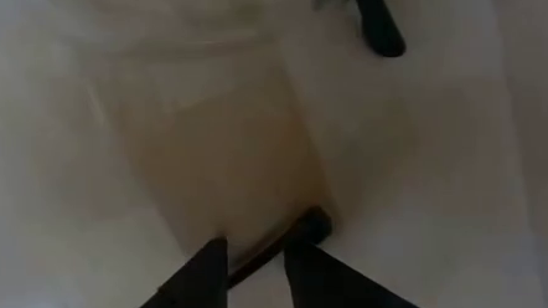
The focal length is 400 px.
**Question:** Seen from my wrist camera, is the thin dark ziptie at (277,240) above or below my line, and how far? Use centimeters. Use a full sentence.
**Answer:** For the arm to point straight at the thin dark ziptie at (277,240), its up/down shift in the gripper's own frame is 0.5 centimetres up.

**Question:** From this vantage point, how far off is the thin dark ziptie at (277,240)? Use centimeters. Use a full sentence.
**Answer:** The thin dark ziptie at (277,240) has a depth from the camera of 10.6 centimetres.

